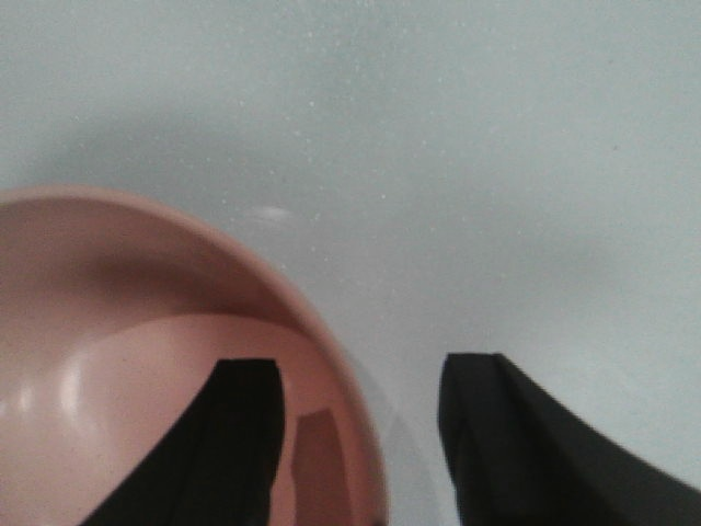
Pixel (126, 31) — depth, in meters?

~0.169 m

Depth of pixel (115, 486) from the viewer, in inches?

~6.3 in

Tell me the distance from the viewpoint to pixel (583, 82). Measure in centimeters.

~16.3 cm

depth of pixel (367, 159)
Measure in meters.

~0.169 m

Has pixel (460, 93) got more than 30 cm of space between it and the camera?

No

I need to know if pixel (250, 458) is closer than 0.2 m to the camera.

Yes

